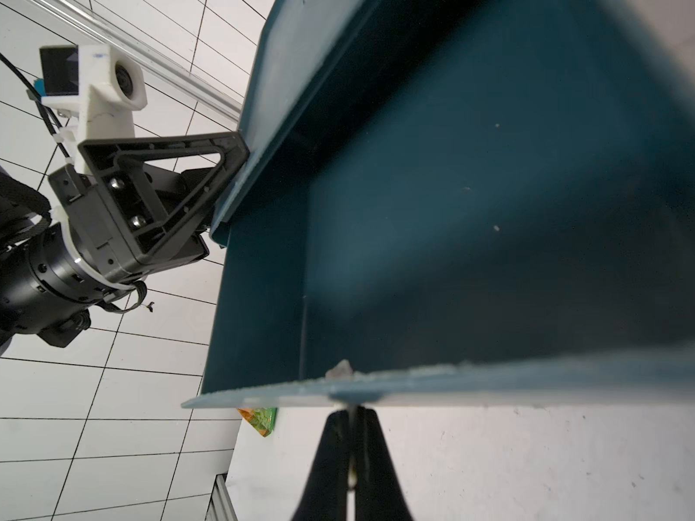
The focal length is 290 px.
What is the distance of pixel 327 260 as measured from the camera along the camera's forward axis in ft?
0.60

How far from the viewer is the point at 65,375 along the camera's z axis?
51.8 cm

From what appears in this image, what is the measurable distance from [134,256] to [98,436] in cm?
58.7

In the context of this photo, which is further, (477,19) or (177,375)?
(177,375)

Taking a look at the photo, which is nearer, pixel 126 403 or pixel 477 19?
pixel 477 19

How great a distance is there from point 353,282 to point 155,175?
0.440ft

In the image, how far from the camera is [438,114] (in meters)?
0.14

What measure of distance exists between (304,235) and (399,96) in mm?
100

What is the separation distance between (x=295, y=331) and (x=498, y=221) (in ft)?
0.43

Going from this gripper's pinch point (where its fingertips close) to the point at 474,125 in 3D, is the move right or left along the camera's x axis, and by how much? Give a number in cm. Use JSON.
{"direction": "right", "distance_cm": 5.0}

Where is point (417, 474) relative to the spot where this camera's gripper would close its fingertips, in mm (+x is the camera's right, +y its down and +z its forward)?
(63, 136, 175)

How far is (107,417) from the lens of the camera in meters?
0.55

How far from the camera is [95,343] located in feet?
1.78

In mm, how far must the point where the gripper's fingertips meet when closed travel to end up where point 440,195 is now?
91

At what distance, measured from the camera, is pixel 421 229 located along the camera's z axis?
0.425ft

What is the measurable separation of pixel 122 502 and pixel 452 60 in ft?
2.68

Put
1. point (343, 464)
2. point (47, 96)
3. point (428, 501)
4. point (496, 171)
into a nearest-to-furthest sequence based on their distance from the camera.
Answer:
point (343, 464) → point (496, 171) → point (47, 96) → point (428, 501)

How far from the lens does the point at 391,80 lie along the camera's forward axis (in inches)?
6.65

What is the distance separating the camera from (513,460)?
21.2 centimetres

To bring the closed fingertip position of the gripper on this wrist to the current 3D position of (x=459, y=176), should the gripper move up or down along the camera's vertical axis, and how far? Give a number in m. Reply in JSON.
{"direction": "up", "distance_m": 0.083}

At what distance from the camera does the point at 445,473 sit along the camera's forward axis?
249 mm

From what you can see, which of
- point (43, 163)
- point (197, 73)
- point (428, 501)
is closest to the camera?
point (428, 501)

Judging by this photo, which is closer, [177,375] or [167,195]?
[167,195]

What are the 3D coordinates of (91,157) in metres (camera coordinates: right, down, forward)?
(-0.140, -0.053, 0.163)

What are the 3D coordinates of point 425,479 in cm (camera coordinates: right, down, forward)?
(7.1, 18.6, 26.3)

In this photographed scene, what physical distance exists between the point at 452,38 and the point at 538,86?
0.194 ft

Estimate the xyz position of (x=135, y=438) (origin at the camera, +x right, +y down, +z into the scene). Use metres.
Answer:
(-0.411, 0.322, 0.573)
